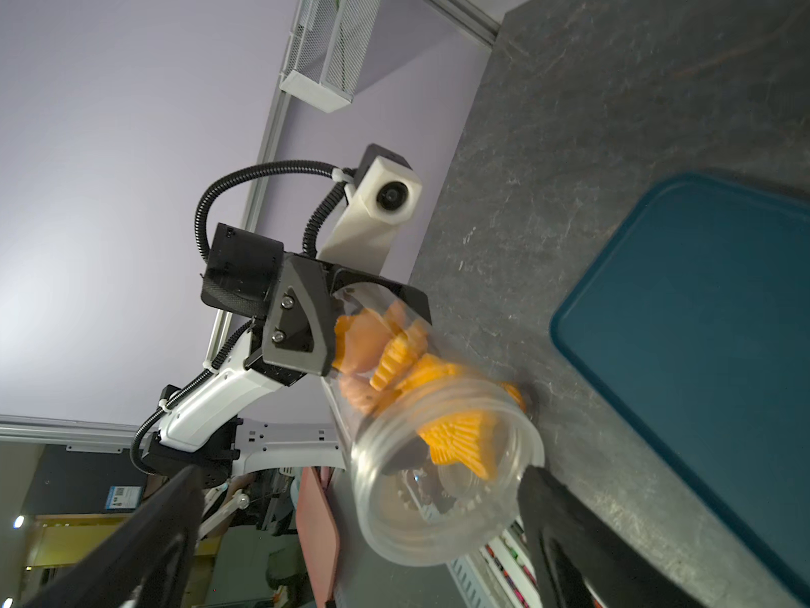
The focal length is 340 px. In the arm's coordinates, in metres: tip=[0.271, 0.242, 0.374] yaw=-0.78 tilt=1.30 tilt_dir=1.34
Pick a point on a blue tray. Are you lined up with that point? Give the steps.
Blue tray: at (697, 324)
Going straight down, the gripper lands at: (378, 490)
Gap right in the image ≈ -0.018 m (measured parallel to the ground, though from here the point appears right of the landing spot)
Gap up in the image ≈ 0.134 m
Image right, in the arm's axes = (cos(yaw), sin(yaw)) = (cos(-0.78), sin(-0.78)) = (0.711, -0.703)
Image up, in the arm's axes = (-sin(yaw), cos(yaw)) = (0.703, 0.711)
Move = gap right × image right + gap up × image up = -0.018 × (0.711, -0.703) + 0.134 × (0.703, 0.711) = (0.081, 0.108) m
Target = tip + move = (0.271, 0.242) + (0.081, 0.108) = (0.352, 0.350) m
Length of the move = √(0.081² + 0.108²) = 0.135 m
Lined up (within 0.02 m)? 0.135 ≥ 0.02, so no
